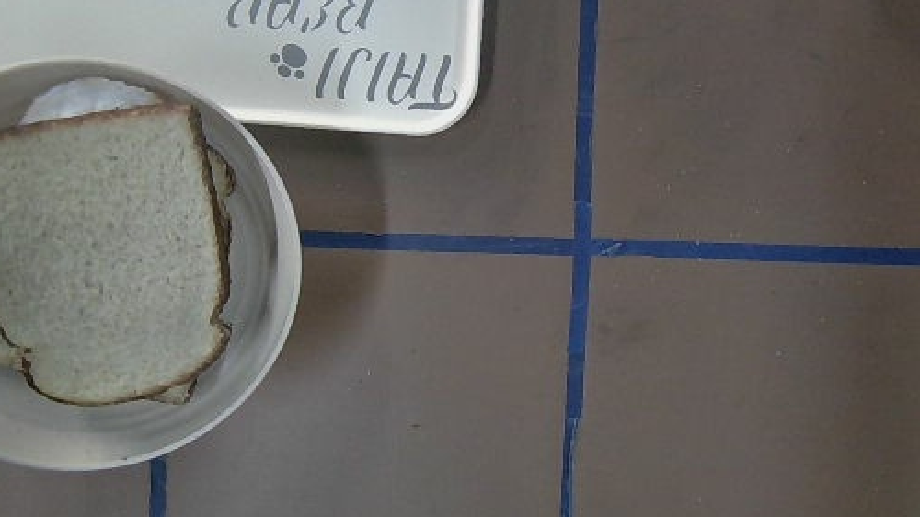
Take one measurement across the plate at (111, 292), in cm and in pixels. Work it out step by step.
Real size ~ 20.3 cm
Opposite edges: (111, 63), (111, 466)
Size in the image = 466 - 63 = 403 px
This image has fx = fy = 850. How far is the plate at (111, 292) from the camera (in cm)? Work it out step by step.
Distance = focal length * real size / size in the image = 850 * 20.3 / 403 = 42.8 cm
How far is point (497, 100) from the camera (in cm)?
48.7
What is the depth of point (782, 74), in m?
0.49
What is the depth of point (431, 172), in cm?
49.0
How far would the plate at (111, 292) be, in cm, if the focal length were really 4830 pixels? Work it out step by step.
Distance = focal length * real size / size in the image = 4830 * 20.3 / 403 = 243.3 cm
